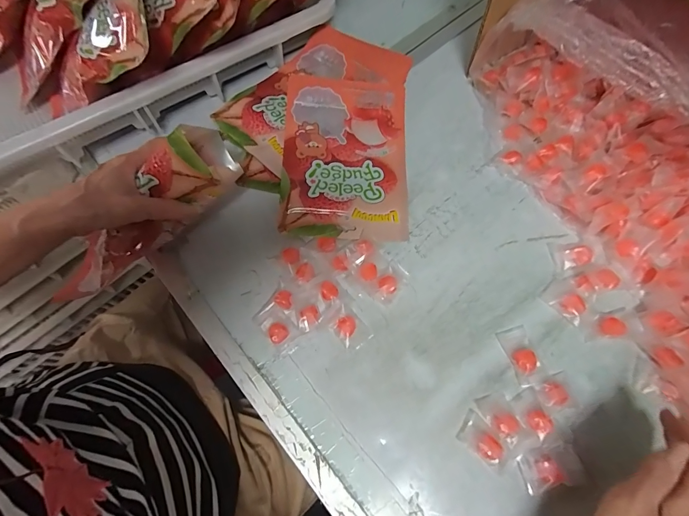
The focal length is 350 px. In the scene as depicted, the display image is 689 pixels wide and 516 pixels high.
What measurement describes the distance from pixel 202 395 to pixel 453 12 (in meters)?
0.69

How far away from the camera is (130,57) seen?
14.04 inches

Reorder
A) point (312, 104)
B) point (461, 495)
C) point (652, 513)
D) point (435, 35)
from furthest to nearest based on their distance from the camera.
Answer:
point (435, 35)
point (312, 104)
point (461, 495)
point (652, 513)

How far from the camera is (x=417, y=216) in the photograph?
0.43 m

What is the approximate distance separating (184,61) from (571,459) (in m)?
0.61

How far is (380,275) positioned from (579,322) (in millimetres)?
219

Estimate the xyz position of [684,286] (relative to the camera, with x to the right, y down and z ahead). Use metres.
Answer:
(0.340, 0.028, 0.345)

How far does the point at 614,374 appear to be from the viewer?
13.87 inches

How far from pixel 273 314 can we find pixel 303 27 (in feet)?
1.27

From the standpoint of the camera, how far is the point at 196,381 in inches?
17.73

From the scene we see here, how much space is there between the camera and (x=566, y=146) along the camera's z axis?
43.2cm

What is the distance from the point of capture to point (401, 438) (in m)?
0.34

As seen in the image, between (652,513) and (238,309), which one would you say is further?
(238,309)

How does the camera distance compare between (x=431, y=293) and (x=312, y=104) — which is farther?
(x=312, y=104)

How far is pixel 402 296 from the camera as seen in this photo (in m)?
0.39

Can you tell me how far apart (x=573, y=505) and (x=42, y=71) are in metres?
0.76

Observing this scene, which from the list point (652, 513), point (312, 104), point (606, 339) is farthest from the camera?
point (312, 104)

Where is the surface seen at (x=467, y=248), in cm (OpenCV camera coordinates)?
(14.7, -1.2, 41.3)

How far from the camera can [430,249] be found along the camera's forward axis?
41.5 cm

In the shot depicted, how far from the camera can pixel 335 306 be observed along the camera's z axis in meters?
0.38

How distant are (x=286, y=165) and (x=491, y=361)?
1.060 ft

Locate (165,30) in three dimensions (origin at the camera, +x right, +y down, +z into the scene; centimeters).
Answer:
(-20.5, -26.1, 39.5)

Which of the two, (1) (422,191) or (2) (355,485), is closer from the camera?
(2) (355,485)
